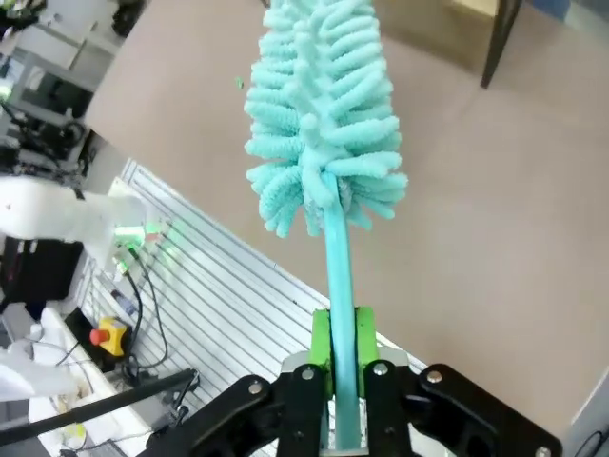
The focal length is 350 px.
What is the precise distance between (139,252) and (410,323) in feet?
2.02

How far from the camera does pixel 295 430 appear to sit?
3.33 inches

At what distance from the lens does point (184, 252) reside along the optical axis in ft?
2.42

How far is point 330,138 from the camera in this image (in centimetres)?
13.6

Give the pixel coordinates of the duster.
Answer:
[319, 105]

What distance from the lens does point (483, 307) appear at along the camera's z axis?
40.0 cm

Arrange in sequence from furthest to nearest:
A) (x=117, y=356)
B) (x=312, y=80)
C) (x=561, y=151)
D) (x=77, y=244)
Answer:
(x=77, y=244) > (x=117, y=356) > (x=561, y=151) > (x=312, y=80)

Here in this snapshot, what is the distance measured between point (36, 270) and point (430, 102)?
2.15 m

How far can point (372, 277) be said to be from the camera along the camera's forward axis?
18.00 inches

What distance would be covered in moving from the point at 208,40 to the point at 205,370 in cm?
67.9

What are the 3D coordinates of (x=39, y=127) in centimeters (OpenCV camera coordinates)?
(-160.3, -69.0, 165.0)

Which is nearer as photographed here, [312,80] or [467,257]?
[312,80]

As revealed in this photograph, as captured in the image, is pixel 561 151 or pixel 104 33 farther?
pixel 104 33

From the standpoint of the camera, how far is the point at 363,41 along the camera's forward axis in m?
0.14

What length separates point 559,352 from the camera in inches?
13.89

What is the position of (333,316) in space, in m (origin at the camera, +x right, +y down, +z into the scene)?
(0.014, 0.030, 0.132)

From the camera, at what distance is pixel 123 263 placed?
73.1 cm

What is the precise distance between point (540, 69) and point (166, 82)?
668mm
